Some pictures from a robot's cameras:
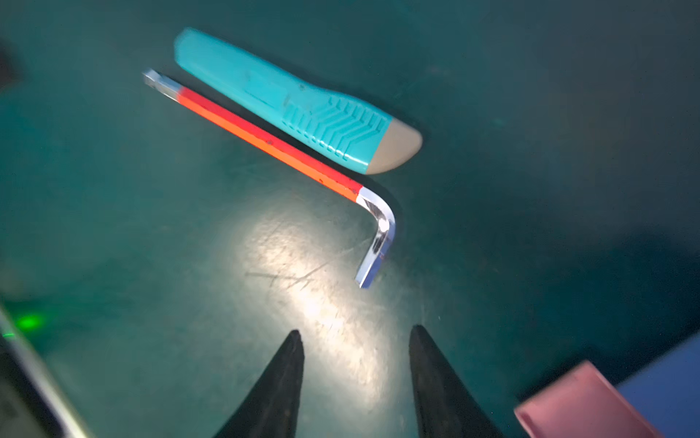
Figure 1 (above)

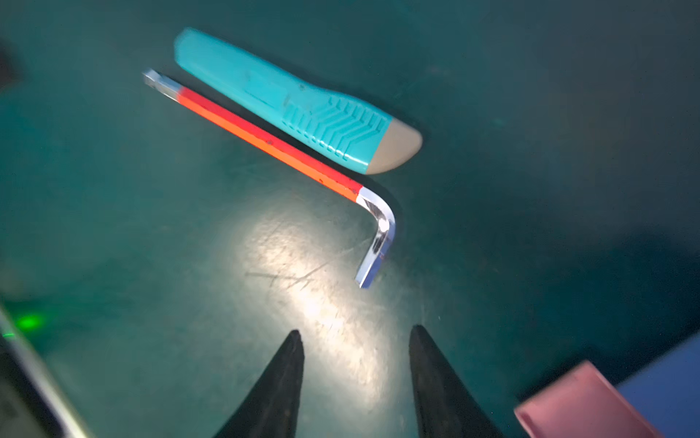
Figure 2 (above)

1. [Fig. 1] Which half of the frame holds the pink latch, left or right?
right
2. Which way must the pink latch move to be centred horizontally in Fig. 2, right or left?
left
